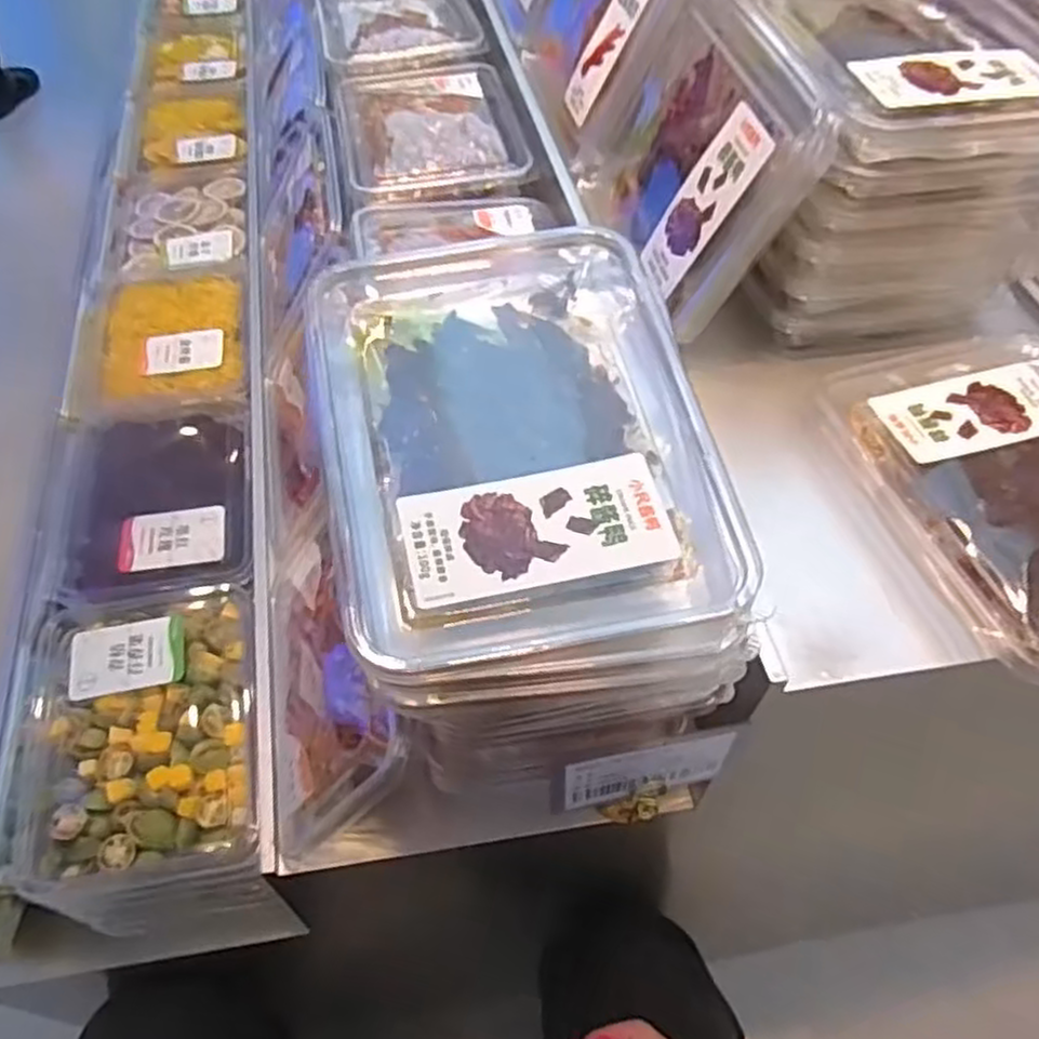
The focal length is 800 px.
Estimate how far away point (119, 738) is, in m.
0.533
